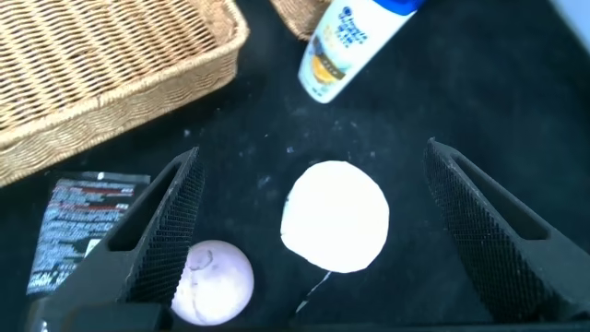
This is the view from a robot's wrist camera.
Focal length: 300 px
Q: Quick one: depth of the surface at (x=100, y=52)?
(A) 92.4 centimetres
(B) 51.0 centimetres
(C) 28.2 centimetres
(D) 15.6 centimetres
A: C
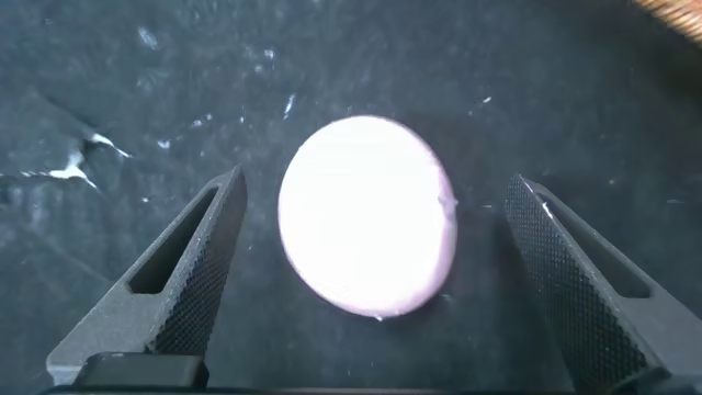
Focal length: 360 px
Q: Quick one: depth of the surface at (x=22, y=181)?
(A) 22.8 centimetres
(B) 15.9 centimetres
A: B
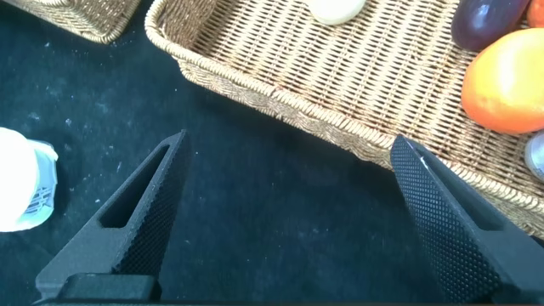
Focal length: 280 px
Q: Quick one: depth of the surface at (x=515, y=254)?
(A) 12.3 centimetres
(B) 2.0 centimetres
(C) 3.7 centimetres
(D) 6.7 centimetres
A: D
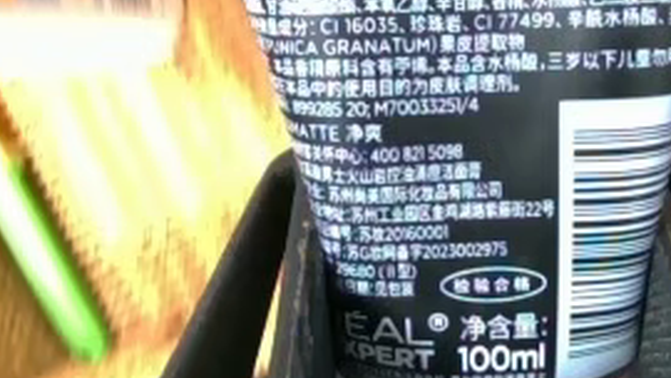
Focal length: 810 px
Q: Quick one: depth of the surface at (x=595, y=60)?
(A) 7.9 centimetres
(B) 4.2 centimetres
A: A
